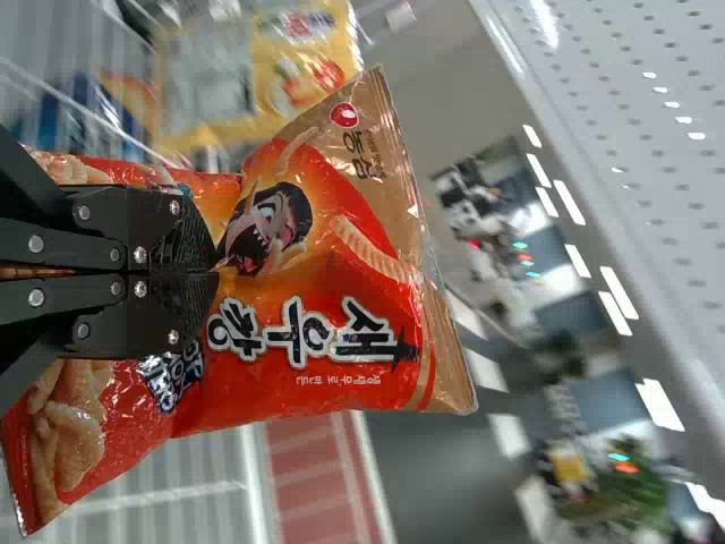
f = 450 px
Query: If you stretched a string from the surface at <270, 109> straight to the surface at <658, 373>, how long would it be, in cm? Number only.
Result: 41.3
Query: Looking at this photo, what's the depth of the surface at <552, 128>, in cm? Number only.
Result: 35.8
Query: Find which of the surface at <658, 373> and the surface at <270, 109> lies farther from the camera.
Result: surface at <270, 109>
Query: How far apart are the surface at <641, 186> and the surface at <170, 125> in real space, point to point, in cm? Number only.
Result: 44.6
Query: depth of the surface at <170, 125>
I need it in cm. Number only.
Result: 47.4
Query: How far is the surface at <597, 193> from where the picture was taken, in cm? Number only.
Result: 32.8
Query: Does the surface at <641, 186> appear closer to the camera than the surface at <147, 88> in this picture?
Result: yes
